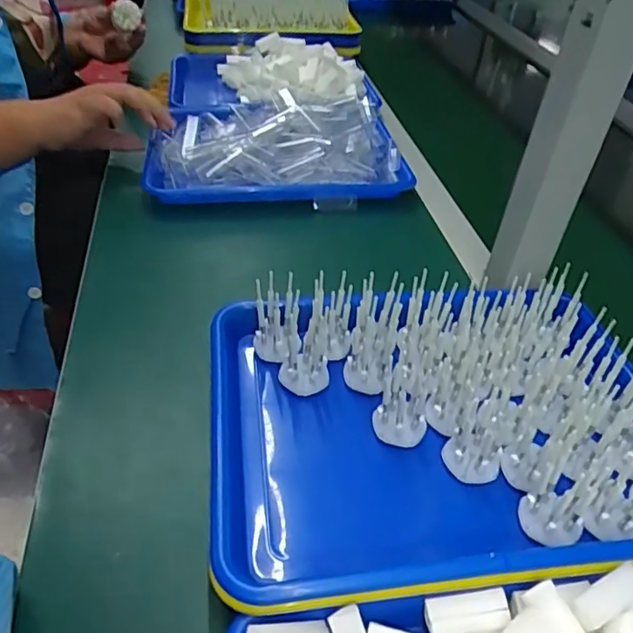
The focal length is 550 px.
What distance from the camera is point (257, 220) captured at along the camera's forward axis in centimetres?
67.4

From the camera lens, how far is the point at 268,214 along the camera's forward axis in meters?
0.68

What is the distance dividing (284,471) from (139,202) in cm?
41.0

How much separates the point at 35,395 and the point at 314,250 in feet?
2.82

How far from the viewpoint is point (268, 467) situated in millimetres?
385

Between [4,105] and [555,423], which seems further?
[4,105]

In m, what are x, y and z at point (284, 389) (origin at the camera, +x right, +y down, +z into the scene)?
(-0.025, 0.058, 0.442)

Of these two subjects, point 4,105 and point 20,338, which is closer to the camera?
point 4,105

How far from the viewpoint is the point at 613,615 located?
0.994 ft

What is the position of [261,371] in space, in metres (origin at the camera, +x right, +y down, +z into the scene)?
(-0.046, 0.046, 0.459)

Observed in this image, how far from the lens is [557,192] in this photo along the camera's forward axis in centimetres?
46.9

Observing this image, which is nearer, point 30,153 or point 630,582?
point 630,582

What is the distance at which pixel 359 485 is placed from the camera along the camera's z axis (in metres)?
0.38

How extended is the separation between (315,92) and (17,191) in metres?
0.49

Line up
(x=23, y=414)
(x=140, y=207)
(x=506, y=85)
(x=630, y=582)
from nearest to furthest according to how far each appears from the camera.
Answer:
(x=630, y=582), (x=140, y=207), (x=23, y=414), (x=506, y=85)

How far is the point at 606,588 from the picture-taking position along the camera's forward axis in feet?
1.02

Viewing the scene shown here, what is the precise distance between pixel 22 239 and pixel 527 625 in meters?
0.86

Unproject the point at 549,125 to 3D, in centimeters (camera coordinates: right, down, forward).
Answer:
(18.2, -15.0, 43.4)

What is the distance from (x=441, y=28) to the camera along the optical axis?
1474 millimetres

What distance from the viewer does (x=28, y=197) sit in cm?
88.6

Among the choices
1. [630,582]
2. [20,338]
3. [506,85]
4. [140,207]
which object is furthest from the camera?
[506,85]

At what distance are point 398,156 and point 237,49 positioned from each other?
1.496 feet

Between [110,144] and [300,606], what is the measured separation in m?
0.64
